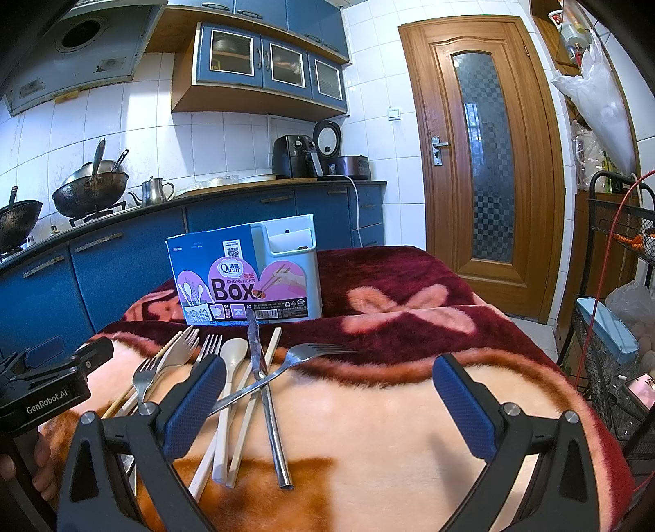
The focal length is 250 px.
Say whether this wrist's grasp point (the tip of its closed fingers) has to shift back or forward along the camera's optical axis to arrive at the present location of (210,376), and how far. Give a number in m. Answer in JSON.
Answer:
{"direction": "back", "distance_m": 0.040}

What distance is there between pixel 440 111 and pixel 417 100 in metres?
0.16

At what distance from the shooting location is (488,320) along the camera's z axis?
0.23 meters

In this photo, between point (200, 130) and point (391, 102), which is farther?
point (391, 102)

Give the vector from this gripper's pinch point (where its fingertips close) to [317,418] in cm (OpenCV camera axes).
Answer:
(-0.8, 5.2, 2.0)

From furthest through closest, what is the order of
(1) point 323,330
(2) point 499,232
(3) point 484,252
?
(3) point 484,252 → (2) point 499,232 → (1) point 323,330

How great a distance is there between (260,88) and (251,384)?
1313 millimetres

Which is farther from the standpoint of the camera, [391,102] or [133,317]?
[391,102]

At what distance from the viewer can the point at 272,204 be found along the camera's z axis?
0.90m

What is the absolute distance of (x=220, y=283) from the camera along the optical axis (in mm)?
269

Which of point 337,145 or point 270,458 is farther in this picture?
point 337,145

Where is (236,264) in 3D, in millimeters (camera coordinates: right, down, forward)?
(-101, -21, 260)

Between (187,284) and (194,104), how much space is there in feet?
3.89

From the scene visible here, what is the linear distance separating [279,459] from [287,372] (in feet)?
0.29

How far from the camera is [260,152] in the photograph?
1.35m

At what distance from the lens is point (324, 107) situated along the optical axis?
1.31 meters

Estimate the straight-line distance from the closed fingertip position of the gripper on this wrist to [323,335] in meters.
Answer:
0.12

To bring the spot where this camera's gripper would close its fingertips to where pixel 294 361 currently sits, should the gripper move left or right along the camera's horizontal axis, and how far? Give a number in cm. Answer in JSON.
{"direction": "left", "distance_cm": 2.6}

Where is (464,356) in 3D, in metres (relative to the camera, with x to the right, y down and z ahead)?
(0.115, 0.061, 0.184)

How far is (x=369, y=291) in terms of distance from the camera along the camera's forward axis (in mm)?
344

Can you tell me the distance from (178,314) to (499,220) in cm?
148.8

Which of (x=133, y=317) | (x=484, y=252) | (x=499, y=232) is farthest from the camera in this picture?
(x=484, y=252)

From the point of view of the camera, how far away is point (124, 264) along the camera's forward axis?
52.2 centimetres

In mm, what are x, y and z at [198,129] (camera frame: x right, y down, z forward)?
(-688, -819, 1016)

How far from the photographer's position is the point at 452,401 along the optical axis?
0.08 m

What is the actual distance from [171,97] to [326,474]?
151.4 centimetres

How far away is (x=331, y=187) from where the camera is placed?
45.22 inches
